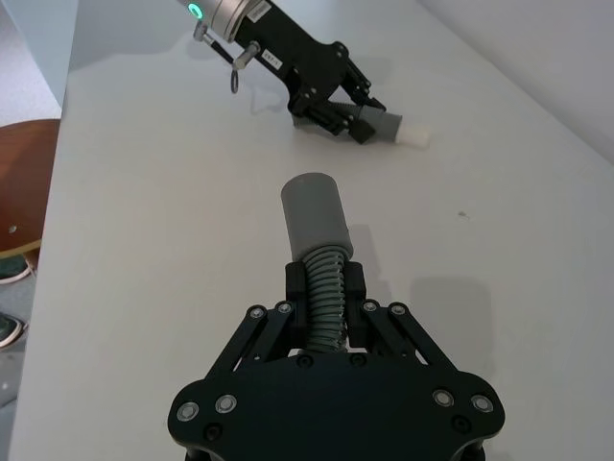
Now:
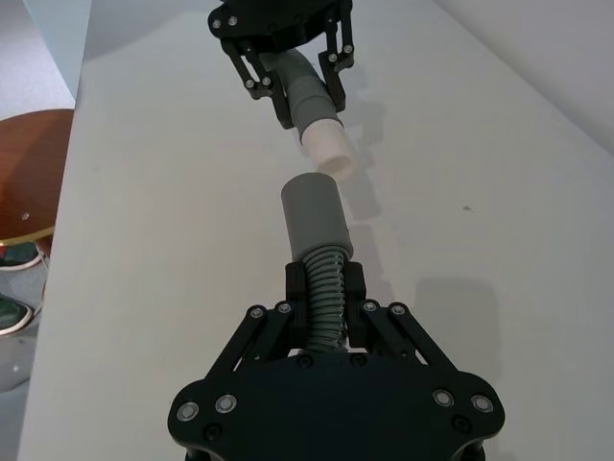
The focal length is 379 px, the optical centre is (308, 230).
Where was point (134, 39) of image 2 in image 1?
[121, 48]
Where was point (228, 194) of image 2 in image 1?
[220, 204]
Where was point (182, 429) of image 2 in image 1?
on the gripper
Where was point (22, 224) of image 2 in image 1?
[10, 237]
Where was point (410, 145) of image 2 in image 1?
[403, 150]
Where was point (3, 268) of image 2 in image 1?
out of view
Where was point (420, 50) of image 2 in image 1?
[410, 54]
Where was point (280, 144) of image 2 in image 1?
[272, 152]
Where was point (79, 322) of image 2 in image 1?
[67, 340]
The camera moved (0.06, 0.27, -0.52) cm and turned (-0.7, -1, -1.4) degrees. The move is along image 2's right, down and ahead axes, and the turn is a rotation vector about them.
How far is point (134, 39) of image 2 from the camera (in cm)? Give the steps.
Match in image 1: (121, 48)
Lens distortion: small
Corrected for the turn = (121, 48) rotated by (0.7, 1, 1.4) degrees = (133, 39)
Shift in x = 133 − 134 = -1 px, too small to triangulate
Depth by eye ≈ 42.7 cm
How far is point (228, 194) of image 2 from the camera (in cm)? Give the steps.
Match in image 1: (220, 204)
Lens distortion: small
Corrected for the turn = (220, 204) rotated by (0.7, 1, 1.4) degrees = (228, 197)
Shift in y = 197 − 194 = 3 px, too small to triangulate
Depth by eye ≈ 28.7 cm
